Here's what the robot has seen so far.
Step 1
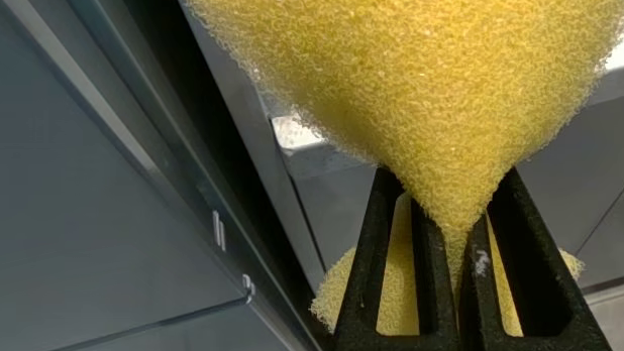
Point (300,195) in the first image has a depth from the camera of 43.9 cm.
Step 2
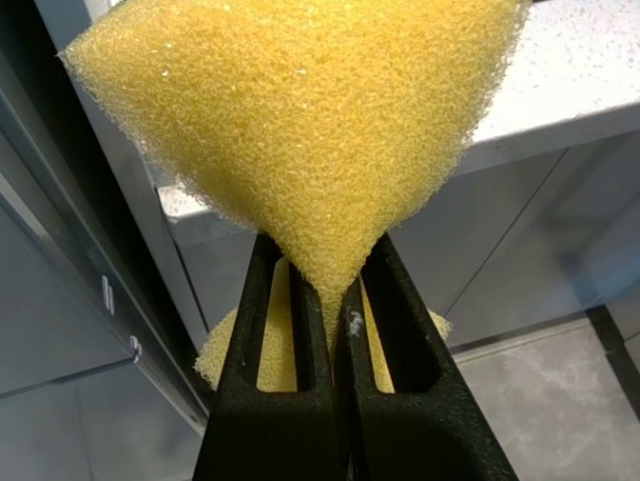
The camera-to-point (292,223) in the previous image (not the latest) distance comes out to 47.6 cm.
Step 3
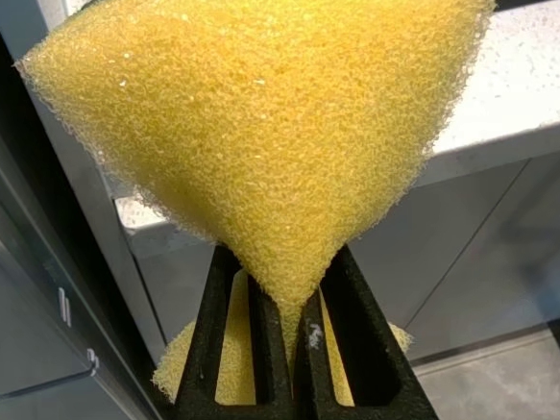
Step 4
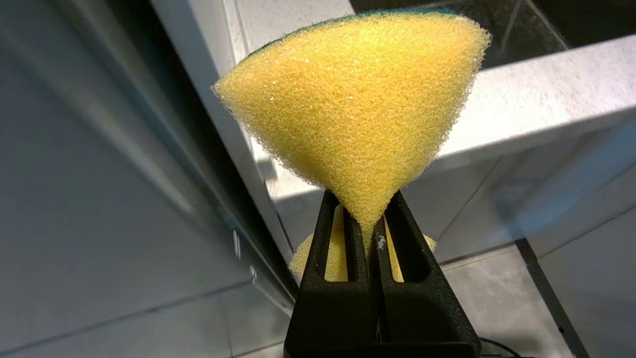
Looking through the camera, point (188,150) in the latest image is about 24.7 cm away.
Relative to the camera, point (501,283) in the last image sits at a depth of 112.4 cm.
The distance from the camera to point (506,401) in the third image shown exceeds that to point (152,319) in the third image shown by 69.2 cm.
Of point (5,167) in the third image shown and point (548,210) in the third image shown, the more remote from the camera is point (548,210) in the third image shown.
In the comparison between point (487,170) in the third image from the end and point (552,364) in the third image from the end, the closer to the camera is point (487,170) in the third image from the end.
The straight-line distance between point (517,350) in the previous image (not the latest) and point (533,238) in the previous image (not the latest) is 66.7 cm.
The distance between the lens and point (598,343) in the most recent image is 89.2 cm.
